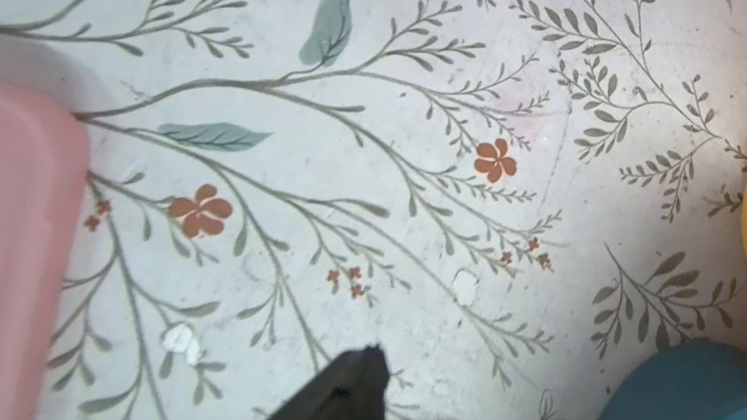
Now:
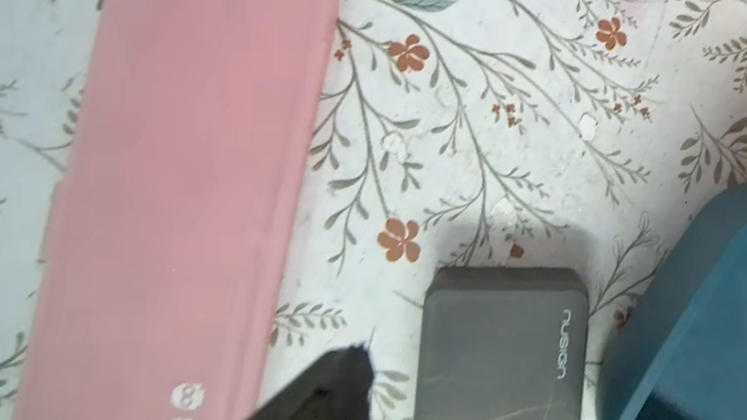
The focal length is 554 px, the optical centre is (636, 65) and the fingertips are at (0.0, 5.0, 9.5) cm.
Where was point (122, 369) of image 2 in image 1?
out of view
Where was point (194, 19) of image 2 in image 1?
out of view
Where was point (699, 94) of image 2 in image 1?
[616, 229]
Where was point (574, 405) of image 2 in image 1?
out of view
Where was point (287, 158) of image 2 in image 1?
out of view
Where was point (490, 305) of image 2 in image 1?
out of view
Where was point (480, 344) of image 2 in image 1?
out of view
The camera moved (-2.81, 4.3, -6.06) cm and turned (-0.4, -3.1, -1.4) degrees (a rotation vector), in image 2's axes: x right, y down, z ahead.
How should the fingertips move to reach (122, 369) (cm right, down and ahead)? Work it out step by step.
Same point in image 1: out of view, so can't triangulate
Depth by eye ≈ 20.4 cm
Right of the camera ≈ -19.0 cm
Down from the camera ≈ 10.6 cm
Offset = (right, down, depth) − fingertips = (-19.0, 10.6, 20.4) − (0.0, 5.0, 9.5) = (-19.0, 5.6, 10.9) cm
Between the fingers? no
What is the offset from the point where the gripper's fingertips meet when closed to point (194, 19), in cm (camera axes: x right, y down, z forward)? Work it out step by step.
Same point in image 1: out of view, so can't triangulate
Depth by eye ≈ 20.8 cm
Right of the camera ≈ -16.5 cm
Down from the camera ≈ -1.6 cm
Offset = (right, down, depth) − fingertips = (-16.5, -1.6, 20.8) − (0.0, 5.0, 9.5) = (-16.5, -6.6, 11.3) cm
Between the fingers? no
